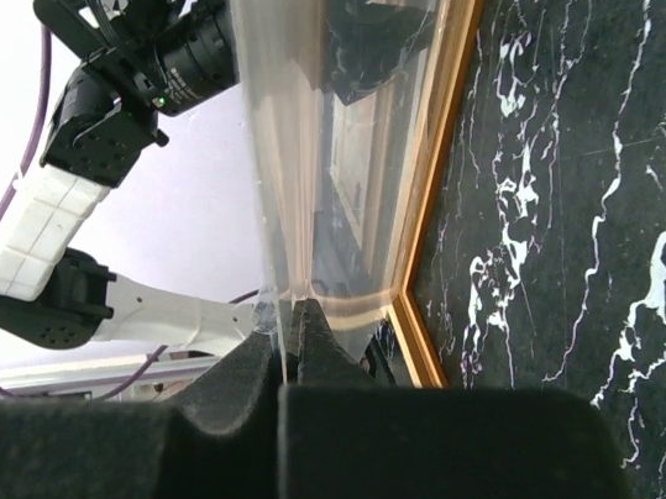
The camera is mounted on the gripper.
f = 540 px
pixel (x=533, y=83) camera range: 27cm
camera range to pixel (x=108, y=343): 94cm
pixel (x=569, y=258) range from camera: 26cm
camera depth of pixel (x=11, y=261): 46cm
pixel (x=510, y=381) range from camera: 32cm
